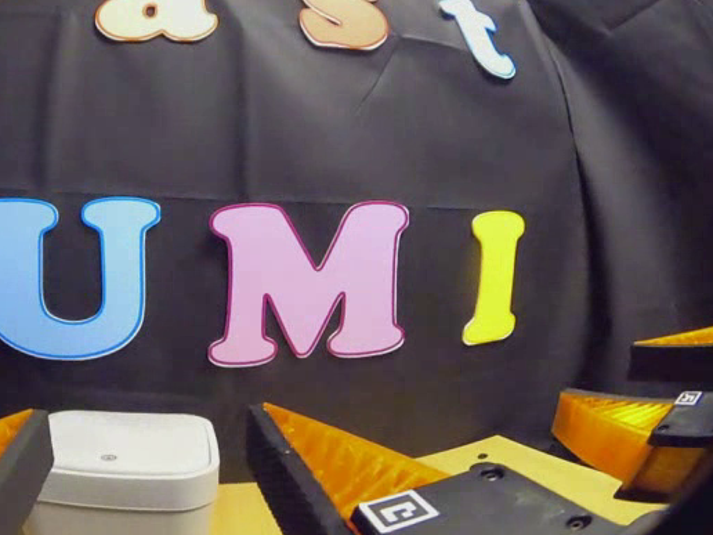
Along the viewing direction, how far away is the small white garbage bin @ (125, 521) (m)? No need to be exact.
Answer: 0.31 m.
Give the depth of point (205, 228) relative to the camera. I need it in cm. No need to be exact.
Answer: 69 cm.
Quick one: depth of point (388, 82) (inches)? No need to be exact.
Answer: 33 in.
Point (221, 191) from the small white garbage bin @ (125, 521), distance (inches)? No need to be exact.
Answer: 23 in.
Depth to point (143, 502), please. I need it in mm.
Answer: 316 mm.
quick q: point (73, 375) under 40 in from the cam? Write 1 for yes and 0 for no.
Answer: 1
